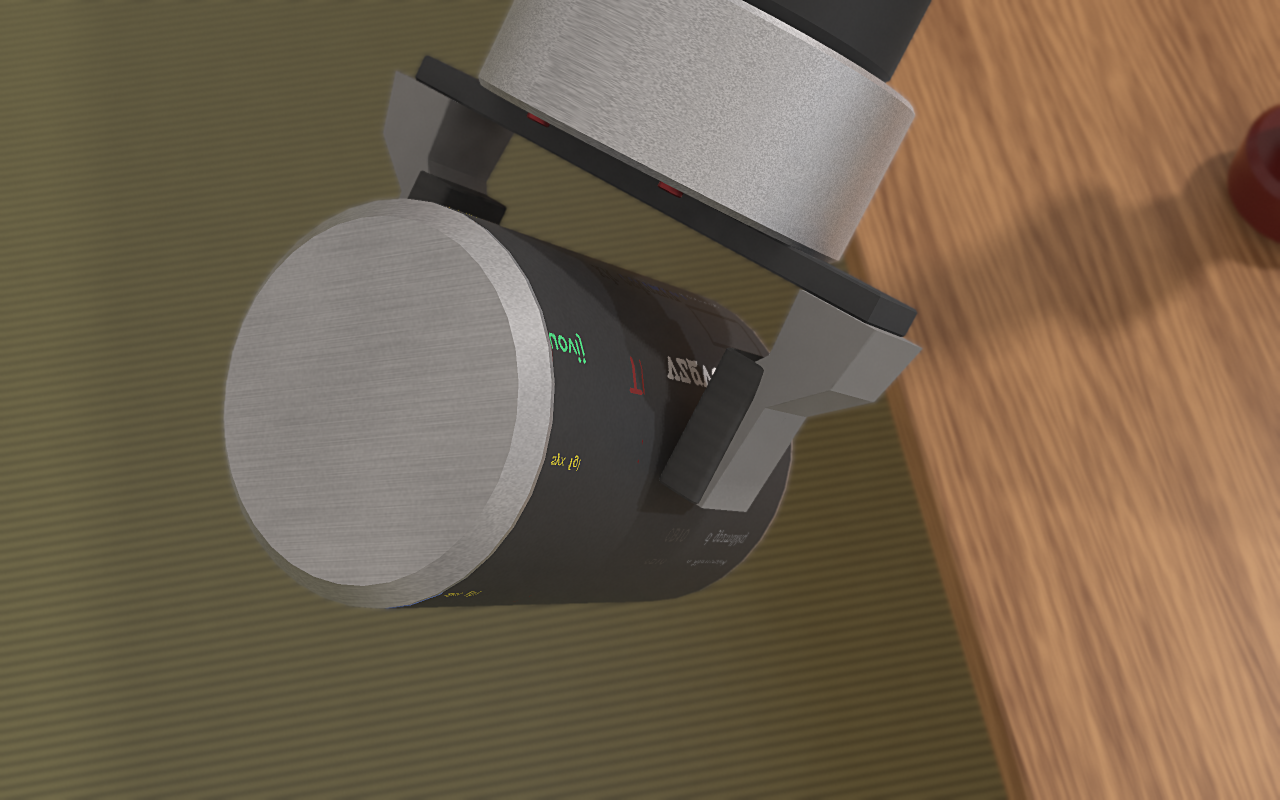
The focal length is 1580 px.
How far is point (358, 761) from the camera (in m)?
1.32
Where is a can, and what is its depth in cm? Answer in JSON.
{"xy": [476, 419], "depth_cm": 26.8}
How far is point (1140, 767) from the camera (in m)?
0.64
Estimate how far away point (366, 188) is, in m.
1.62
